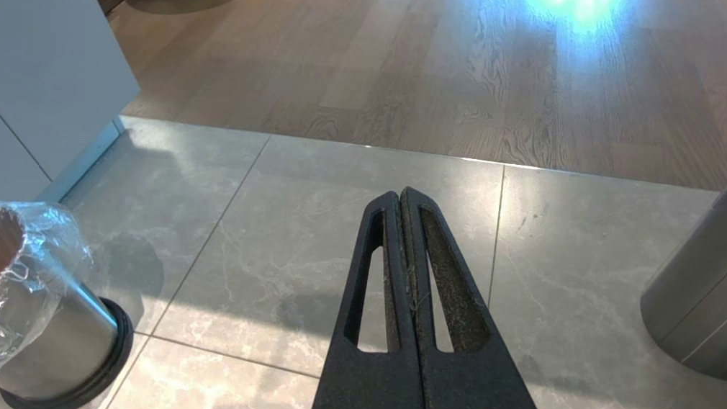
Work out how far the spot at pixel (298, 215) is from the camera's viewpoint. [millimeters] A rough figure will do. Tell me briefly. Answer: I'd estimate 998 millimeters.
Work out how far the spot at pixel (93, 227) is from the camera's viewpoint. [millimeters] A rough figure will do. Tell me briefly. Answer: I'd estimate 1003 millimeters.
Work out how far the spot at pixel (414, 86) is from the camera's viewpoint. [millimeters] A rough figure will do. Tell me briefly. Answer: I'd estimate 1297 millimeters.
